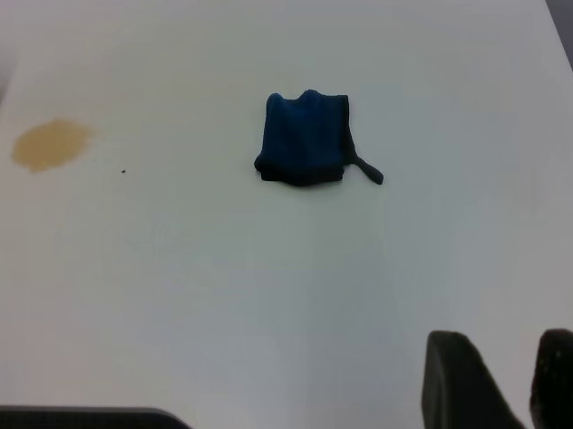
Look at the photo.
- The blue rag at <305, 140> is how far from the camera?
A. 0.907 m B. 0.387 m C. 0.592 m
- C
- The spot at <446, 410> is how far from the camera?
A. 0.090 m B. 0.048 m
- A
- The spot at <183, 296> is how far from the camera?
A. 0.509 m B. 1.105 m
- A
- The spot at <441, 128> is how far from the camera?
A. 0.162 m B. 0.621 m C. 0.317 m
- B
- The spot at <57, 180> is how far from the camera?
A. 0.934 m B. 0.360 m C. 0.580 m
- C
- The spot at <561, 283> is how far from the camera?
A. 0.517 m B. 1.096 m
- A
